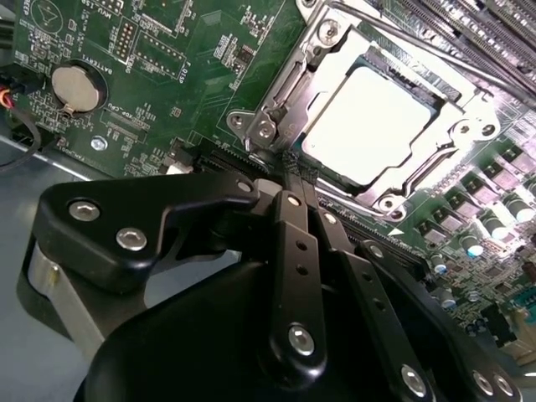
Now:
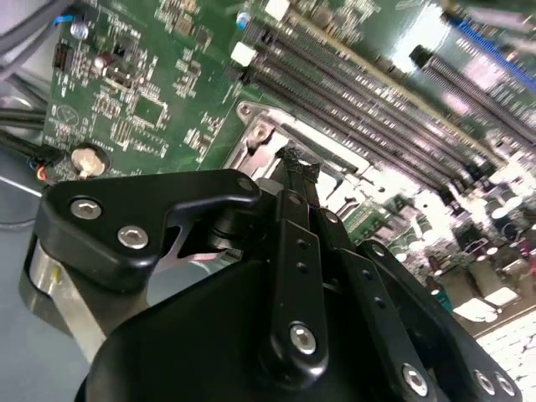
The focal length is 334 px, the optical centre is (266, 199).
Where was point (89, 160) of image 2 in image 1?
[77, 86]
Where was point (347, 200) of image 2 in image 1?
[438, 147]
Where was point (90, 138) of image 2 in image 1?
[80, 53]
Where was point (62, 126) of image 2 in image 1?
[39, 34]
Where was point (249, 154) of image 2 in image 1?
[309, 71]
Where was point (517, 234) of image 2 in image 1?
out of view
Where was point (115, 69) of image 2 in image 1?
out of view
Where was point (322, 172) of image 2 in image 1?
[412, 97]
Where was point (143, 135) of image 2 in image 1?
[156, 46]
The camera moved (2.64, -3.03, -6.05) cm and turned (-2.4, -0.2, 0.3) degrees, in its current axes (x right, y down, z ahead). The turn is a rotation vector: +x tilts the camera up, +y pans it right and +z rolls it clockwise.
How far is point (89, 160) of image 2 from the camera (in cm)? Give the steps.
Same point in image 1: (77, 86)
Lens distortion: small
Without the rotation = (77, 86) rotated by (2.4, 0.2, -0.3) degrees = (75, 71)
Shift in y = 71 - 160 = -89 px
Pixels from centre = 71 - 199 = -128 px
Depth = (focal length * move down - pixels from centre * move ahead) / shift = (334 * (-3.03) - (-128) * (-6.05)) / (-89) = (-1012.02 - 774.4) / (-89) = -1786.42 / (-89) = 20.1 cm
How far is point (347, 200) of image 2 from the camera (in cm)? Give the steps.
Same point in image 1: (438, 147)
Lens distortion: small
Without the rotation = (438, 147) rotated by (2.4, 0.2, -0.3) degrees = (440, 132)
Shift in x = 440 - 347 = 93 px
Pixels from centre = 440 - 266 = 174 px
Depth = (focal length * move right - pixels from centre * move ahead) / shift = (334 * 2.64 - 174 * (-6.05)) / 93 = (881.76 - (-1052.7)) / 93 = 1934.46 / 93 = 20.8 cm
